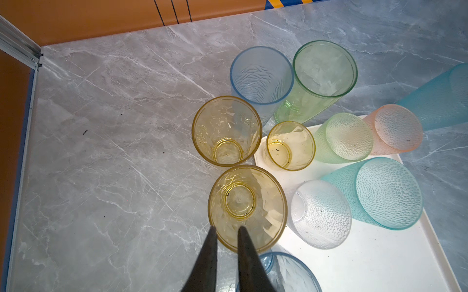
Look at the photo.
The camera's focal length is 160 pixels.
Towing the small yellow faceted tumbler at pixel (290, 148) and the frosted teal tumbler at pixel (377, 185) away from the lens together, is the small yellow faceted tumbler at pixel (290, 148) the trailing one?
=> no
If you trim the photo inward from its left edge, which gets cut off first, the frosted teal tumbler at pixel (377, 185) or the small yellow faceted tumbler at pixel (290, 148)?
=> the small yellow faceted tumbler
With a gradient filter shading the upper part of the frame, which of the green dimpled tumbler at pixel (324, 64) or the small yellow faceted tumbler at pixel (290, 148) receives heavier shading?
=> the green dimpled tumbler
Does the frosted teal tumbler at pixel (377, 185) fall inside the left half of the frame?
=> no
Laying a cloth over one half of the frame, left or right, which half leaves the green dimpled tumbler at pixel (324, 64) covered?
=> right
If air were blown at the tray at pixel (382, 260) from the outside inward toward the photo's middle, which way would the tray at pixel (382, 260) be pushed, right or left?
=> left
